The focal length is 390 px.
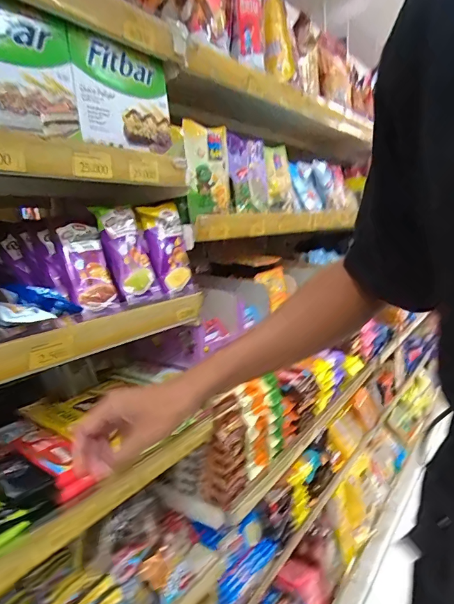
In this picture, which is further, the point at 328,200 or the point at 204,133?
the point at 328,200

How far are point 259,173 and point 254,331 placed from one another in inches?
16.28

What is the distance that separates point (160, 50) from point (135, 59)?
52mm

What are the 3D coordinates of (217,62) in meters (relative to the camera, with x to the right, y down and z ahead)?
(-0.015, -0.378, 0.622)

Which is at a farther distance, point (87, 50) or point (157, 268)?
point (157, 268)

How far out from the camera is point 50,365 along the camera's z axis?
438 mm

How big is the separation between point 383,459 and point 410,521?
264mm

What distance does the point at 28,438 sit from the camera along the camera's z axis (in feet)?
1.808

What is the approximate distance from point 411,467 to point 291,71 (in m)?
1.607

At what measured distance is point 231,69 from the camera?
65.5 centimetres

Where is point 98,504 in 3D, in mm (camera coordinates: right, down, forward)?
(-158, 251, 487)

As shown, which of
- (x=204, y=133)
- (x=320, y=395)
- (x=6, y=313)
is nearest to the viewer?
(x=6, y=313)

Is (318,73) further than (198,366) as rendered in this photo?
Yes

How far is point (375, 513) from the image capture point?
52.63 inches

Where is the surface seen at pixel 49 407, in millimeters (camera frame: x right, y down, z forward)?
(-281, 167, 624)

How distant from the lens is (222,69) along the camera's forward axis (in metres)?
0.638

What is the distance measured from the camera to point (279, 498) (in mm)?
859

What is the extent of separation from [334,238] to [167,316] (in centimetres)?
106.2

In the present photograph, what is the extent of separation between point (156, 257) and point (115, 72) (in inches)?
9.38

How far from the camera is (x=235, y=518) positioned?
27.69 inches

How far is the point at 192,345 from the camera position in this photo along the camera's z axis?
0.662 meters

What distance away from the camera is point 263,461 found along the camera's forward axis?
2.493 ft

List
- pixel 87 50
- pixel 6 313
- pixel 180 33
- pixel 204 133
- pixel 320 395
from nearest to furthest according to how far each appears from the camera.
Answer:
pixel 6 313 < pixel 87 50 < pixel 180 33 < pixel 204 133 < pixel 320 395
